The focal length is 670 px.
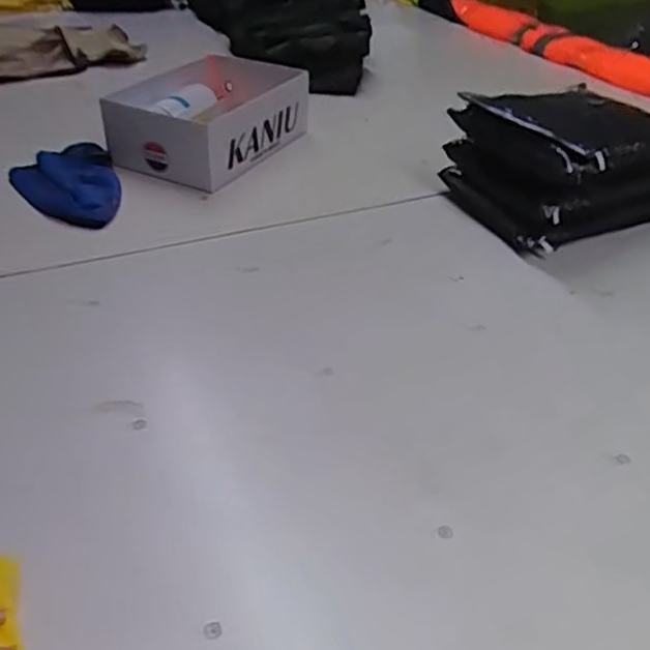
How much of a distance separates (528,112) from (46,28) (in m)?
1.02

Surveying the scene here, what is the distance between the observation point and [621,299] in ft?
3.12

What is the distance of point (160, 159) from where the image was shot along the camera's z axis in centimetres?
110.7

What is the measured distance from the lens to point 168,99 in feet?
3.72

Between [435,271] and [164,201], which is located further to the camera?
[164,201]

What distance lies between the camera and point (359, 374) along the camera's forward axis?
0.79 meters

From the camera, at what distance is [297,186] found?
1146mm

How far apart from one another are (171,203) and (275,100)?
328 millimetres

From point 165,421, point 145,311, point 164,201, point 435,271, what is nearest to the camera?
point 165,421

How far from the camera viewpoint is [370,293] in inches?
36.58

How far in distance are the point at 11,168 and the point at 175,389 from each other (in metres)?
0.59

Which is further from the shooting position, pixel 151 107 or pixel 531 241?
pixel 151 107

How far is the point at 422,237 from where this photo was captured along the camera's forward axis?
105.5 centimetres

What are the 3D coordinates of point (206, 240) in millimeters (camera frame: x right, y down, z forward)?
(-178, -127, 1002)

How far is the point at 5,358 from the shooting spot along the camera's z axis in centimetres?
78.7

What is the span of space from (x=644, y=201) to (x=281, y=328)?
2.206 ft

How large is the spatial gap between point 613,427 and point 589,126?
59.5 cm

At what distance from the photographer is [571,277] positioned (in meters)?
1.01

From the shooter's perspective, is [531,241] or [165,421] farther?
[531,241]

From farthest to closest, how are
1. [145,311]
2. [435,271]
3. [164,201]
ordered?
[164,201]
[435,271]
[145,311]

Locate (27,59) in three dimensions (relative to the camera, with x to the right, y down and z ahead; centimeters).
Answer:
(-62.6, -55.8, 140.2)

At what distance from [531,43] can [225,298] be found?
197.1 cm

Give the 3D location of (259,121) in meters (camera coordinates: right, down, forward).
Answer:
(-0.123, -0.380, 1.245)
